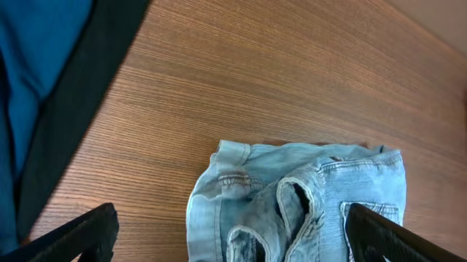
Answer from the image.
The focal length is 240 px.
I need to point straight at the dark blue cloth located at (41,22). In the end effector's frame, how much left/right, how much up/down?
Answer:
left 15.1 cm, up 6.8 cm
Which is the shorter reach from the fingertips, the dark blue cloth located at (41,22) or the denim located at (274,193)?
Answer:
the denim
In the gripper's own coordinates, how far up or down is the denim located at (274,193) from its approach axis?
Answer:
down 6.3 cm
